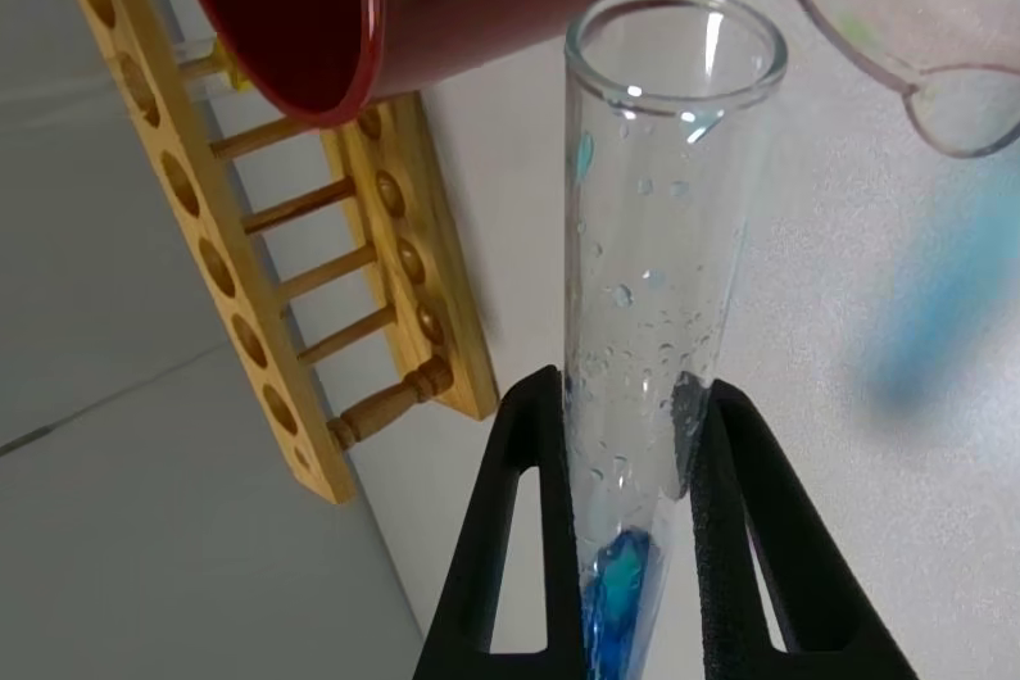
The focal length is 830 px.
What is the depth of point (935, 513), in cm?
21.6
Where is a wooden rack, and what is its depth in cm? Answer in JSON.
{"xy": [386, 186], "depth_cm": 32.7}
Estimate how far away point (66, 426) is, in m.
0.47
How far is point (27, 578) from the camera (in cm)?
48.0
